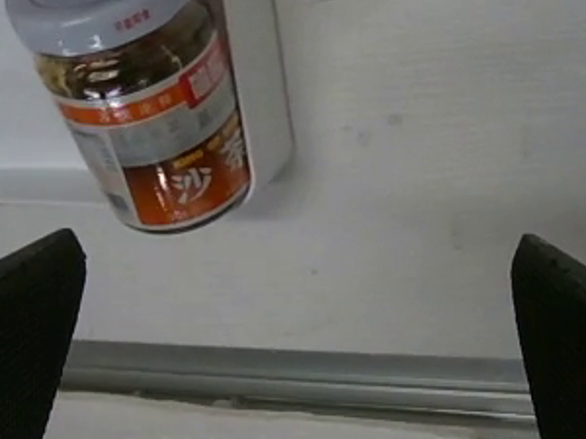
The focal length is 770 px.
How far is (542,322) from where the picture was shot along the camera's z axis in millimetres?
126

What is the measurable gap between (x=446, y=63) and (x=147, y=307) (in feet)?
0.645

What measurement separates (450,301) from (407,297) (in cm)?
1.8

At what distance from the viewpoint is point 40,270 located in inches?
5.08

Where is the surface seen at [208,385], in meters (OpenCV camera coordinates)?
(-0.042, 0.082, 0.392)

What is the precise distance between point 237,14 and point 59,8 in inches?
2.55

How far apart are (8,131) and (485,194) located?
22.7 cm

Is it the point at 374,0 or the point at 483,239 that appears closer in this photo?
the point at 374,0

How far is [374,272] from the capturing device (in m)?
0.325

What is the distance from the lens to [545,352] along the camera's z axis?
12.4 centimetres

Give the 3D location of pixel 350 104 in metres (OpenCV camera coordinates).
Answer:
(0.023, -0.045, 0.298)

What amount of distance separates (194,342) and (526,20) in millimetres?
222

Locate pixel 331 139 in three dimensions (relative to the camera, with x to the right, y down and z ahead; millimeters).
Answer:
(16, -32, 307)

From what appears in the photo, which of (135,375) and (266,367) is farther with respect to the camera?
(135,375)

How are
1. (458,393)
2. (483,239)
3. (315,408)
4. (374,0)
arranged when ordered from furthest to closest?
(315,408) > (458,393) > (483,239) > (374,0)

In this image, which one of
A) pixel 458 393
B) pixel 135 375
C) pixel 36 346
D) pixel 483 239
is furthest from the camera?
pixel 135 375

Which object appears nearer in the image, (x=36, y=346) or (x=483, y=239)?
(x=36, y=346)

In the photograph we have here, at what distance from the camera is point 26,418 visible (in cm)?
12.6

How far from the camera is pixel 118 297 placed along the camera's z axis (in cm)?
39.2

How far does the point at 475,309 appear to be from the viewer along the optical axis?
31.3cm

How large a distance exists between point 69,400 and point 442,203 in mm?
250

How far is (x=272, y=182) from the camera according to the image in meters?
0.327

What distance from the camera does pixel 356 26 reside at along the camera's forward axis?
0.283 m
